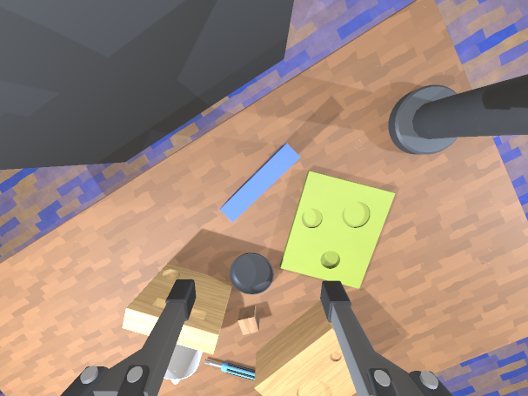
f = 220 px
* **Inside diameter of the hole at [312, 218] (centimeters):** 3.1
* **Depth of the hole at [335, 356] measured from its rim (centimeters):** 0.3
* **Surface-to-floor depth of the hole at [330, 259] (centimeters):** 0.9
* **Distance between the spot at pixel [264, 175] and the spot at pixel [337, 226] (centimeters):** 15.2
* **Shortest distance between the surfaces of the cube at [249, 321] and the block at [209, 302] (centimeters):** 2.9
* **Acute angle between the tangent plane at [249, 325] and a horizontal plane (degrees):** 0
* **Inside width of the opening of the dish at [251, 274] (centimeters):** 6.8
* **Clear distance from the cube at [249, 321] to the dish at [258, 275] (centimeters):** 3.0
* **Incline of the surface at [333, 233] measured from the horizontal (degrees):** 0
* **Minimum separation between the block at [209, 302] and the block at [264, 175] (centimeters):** 12.6
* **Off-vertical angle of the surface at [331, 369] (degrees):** 90
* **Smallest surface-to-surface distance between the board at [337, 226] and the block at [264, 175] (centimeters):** 3.0
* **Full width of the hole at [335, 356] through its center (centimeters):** 1.6
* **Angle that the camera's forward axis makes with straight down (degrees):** 11
